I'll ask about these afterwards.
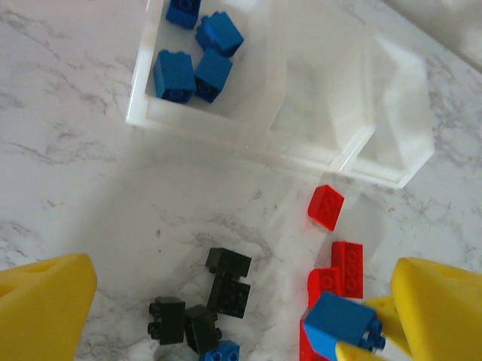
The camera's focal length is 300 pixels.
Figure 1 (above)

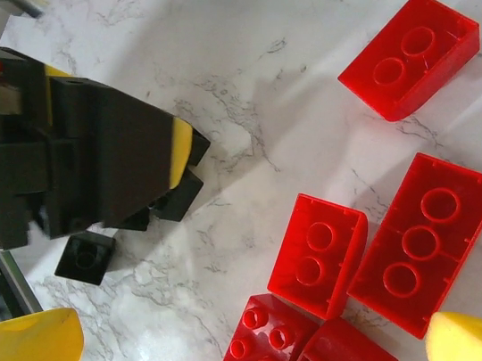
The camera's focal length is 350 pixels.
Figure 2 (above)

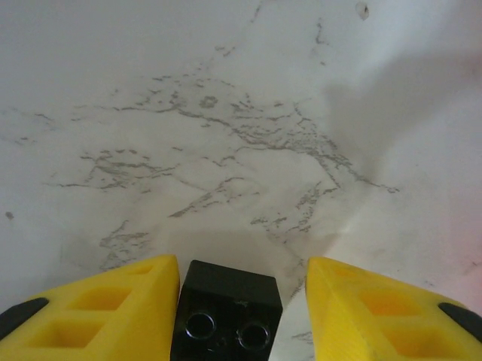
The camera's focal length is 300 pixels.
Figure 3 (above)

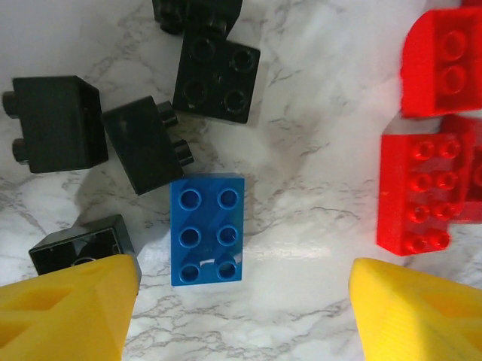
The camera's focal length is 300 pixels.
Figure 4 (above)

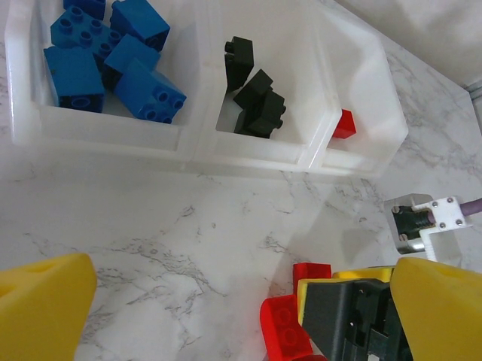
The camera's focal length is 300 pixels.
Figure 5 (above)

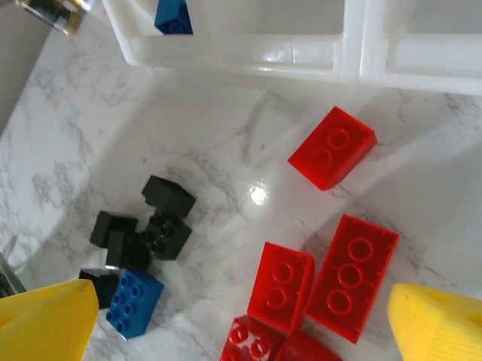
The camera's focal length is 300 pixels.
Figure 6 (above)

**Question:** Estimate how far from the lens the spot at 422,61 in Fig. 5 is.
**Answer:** 61.7cm.

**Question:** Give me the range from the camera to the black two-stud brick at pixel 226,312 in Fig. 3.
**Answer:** 8.2cm.

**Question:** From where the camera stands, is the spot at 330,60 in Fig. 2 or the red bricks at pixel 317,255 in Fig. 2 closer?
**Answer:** The red bricks at pixel 317,255 in Fig. 2.

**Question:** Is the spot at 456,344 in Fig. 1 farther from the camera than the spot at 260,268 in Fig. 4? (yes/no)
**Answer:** No.

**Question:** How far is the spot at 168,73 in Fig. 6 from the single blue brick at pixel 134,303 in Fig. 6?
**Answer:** 23.1cm.

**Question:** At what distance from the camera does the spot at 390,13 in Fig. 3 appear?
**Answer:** 9.3cm.

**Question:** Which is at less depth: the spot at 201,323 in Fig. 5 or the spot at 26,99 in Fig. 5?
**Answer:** The spot at 26,99 in Fig. 5.

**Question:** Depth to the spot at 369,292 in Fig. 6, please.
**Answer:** 16.1cm.

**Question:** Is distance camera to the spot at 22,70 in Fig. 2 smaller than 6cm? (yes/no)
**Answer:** No.

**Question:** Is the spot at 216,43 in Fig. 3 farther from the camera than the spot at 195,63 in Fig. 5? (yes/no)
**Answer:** No.

